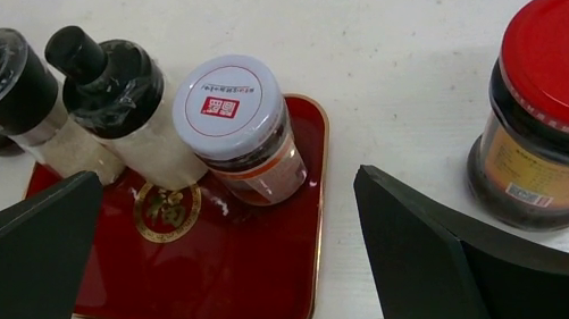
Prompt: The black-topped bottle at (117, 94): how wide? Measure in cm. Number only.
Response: 5.4

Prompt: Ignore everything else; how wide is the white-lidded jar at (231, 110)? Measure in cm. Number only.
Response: 5.4

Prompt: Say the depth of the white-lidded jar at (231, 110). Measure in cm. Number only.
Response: 23.8

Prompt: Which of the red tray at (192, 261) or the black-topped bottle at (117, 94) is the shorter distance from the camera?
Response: black-topped bottle

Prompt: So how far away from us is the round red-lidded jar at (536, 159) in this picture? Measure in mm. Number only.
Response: 187

